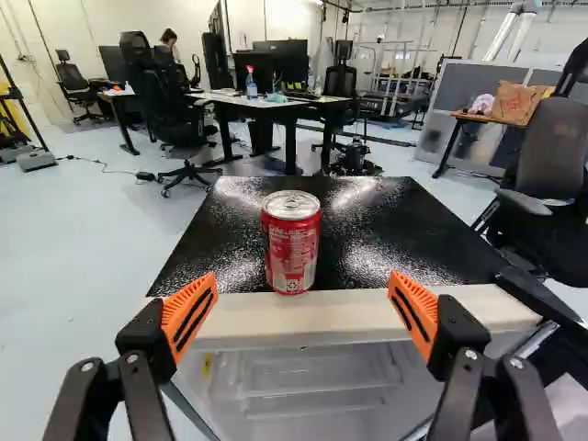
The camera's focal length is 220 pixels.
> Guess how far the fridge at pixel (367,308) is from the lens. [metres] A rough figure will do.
0.2
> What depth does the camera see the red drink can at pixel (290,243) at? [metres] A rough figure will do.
0.2
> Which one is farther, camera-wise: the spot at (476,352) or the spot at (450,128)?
spot at (450,128)
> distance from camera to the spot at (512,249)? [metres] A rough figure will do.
1.0
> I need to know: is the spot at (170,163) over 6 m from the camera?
no
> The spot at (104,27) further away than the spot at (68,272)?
yes
